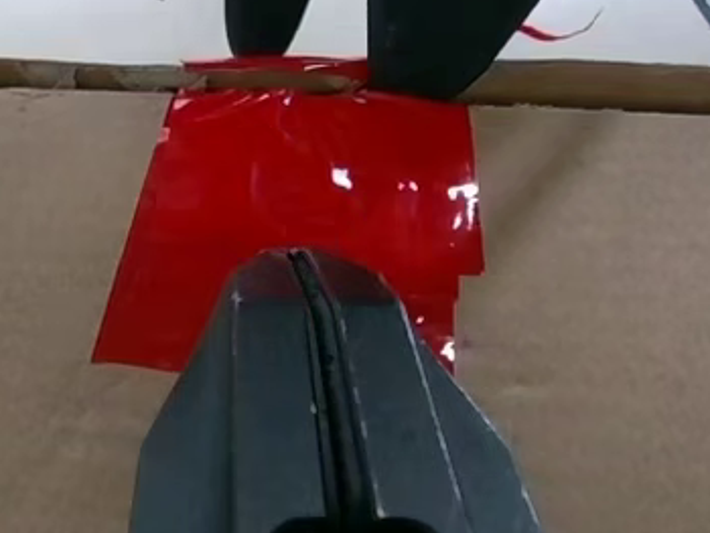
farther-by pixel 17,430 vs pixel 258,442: 30 mm
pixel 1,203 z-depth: 112 mm
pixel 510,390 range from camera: 99 mm
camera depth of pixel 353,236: 111 mm
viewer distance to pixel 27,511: 86 mm
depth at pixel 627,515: 91 mm
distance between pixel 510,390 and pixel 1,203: 75 mm
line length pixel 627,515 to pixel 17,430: 69 mm
